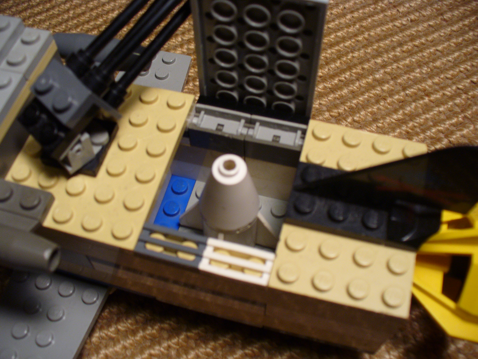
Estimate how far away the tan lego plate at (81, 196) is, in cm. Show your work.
Endpoints: (134, 84), (69, 234)
Physical size ≈ 4.3 cm
Apparent size = √((134 - 69)² + (234 - 84)²) = 163 px
Focal length ≈ 510 px
Depth = focal length · physical size / apparent size = 510 · 4.3 / 163 = 13.5 cm
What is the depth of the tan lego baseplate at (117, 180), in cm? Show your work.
Endpoints: (134, 85), (69, 234)
Physical size ≈ 4.3 cm
Apparent size = √((134 - 69)² + (234 - 85)²) = 163 px
Depth = focal length · physical size / apparent size = 510 · 4.3 / 163 = 13.5 cm
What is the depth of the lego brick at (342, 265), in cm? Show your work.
Endpoints: (275, 255), (411, 286)
Physical size ≈ 3.2 cm
Apparent size = √((411 - 275)² + (286 - 255)²) = 139 px
Depth = focal length · physical size / apparent size = 510 · 3.2 / 139 = 11.7 cm
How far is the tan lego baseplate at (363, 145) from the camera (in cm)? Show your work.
Endpoints: (308, 126), (426, 152)
Physical size ≈ 3.1 cm
Apparent size = √((426 - 308)² + (152 - 126)²) = 121 px
Depth = focal length · physical size / apparent size = 510 · 3.1 / 121 = 13.1 cm
